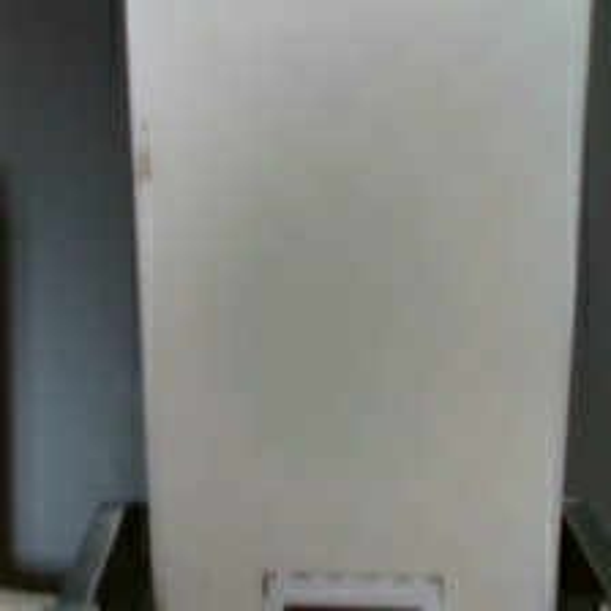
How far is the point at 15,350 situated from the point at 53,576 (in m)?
0.093

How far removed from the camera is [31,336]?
0.287 m

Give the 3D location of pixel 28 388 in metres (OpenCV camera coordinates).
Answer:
(-0.189, 0.033, 0.290)

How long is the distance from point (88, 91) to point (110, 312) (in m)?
0.080

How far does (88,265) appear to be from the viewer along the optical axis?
0.283 m

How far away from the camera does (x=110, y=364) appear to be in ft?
0.941

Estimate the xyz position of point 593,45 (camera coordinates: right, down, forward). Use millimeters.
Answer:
(170, -86, 258)

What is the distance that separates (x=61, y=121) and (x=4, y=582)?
0.187m

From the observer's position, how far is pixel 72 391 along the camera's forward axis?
28.9 cm

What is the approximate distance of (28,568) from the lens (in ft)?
0.988

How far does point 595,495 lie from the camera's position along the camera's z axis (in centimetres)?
28.2

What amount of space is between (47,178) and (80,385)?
0.079 metres

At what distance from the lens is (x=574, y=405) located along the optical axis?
0.907ft

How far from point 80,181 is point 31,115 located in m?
0.038

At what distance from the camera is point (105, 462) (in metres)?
0.292

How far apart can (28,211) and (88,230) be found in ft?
0.131

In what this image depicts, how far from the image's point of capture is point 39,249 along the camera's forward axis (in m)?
0.283

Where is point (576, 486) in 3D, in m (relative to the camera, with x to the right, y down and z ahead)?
(0.174, 0.068, 0.282)
